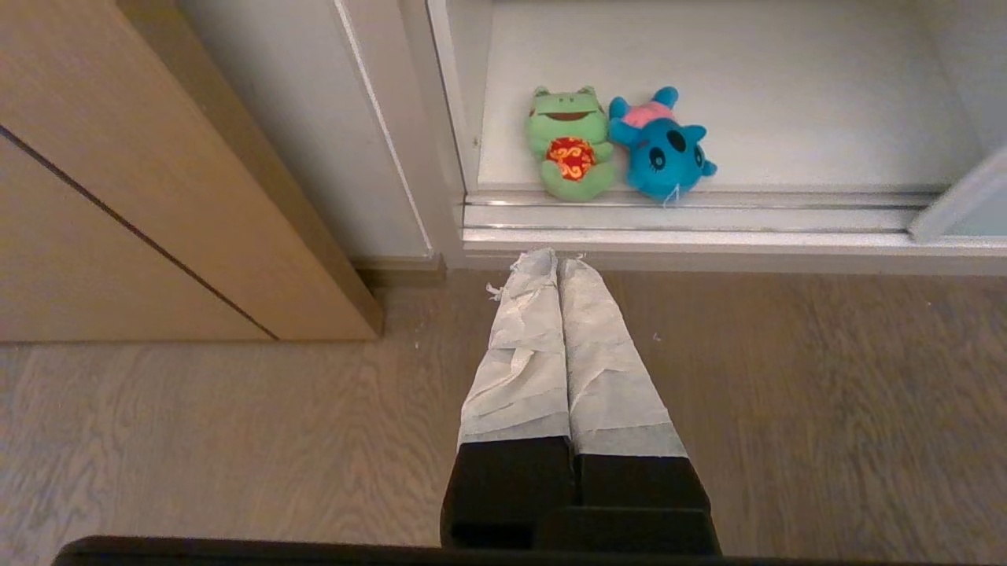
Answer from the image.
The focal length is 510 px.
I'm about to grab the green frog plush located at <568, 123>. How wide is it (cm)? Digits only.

11.1

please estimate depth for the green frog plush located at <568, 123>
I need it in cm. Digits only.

74.0

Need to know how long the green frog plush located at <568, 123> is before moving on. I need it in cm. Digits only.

16.8

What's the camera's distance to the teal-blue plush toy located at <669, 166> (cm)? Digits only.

69.5

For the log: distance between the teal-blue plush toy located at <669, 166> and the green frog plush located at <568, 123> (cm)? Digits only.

15.8

